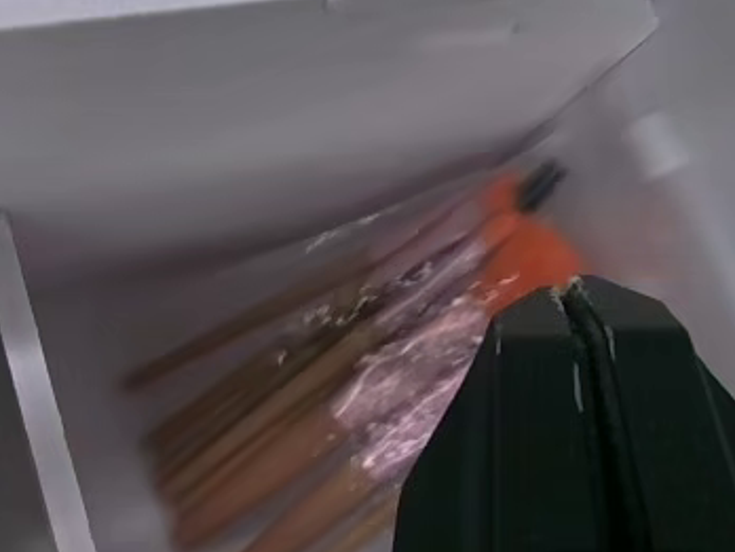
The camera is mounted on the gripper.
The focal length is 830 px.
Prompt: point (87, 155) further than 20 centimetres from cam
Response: No

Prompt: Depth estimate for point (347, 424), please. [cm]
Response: 19.6 centimetres

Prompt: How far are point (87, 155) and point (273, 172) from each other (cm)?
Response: 4.0 centimetres

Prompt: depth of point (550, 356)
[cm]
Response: 7.3 centimetres

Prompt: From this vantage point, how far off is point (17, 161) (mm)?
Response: 133 millimetres

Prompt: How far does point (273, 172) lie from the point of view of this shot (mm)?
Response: 168 millimetres

